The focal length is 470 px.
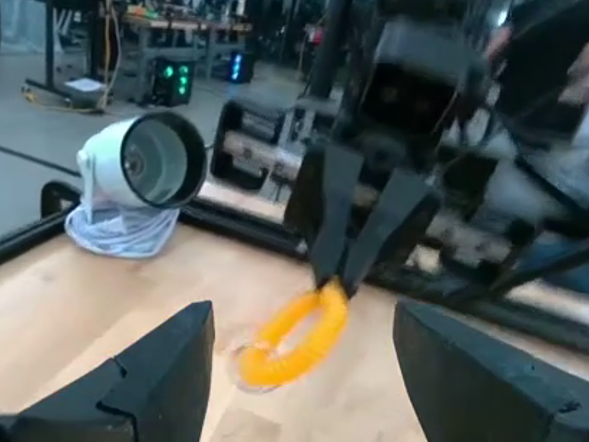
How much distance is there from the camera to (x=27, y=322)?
16.37 inches

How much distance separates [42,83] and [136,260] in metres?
4.332

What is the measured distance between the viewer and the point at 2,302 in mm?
430

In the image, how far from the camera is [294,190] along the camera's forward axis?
10.25 inches

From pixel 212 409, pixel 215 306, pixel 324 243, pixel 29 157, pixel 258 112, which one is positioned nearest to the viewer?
pixel 324 243

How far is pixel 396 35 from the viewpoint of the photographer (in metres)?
0.242

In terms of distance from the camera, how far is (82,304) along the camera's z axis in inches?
17.93

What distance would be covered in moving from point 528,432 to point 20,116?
420.3 centimetres

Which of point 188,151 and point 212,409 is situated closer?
point 212,409

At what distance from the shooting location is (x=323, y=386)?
0.433 m

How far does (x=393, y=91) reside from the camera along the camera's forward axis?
247 mm

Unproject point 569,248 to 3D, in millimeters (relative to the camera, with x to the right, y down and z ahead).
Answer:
(315, 33, 553)

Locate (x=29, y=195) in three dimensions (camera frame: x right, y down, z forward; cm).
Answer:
(-145.5, -13.8, 244.5)

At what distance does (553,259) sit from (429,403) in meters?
0.543

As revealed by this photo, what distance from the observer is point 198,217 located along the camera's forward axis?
2.189 feet

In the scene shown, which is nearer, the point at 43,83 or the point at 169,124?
the point at 169,124

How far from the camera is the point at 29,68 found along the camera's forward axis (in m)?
4.825

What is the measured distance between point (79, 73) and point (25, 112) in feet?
3.193

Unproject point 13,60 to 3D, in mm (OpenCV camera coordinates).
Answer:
(-3139, -1786, 4992)

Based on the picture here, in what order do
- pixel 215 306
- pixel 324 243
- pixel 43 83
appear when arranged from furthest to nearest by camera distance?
pixel 43 83 > pixel 215 306 > pixel 324 243

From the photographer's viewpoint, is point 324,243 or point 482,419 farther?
point 324,243

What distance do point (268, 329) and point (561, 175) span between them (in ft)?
3.370

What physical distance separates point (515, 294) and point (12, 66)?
5.667 metres
